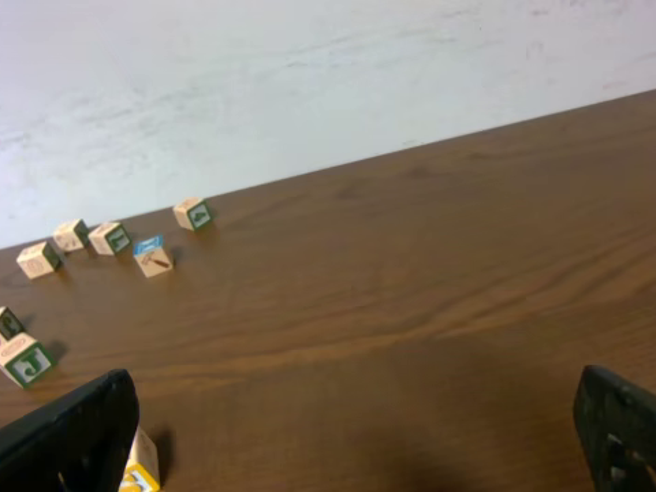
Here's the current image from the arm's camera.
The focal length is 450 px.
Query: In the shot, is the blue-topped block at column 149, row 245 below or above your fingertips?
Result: above
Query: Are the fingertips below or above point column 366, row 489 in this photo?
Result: above
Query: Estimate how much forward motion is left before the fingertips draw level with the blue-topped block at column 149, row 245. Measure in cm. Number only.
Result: 34.6
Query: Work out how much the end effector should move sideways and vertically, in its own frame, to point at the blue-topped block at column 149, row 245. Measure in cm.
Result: left by 20.9; down by 12.2
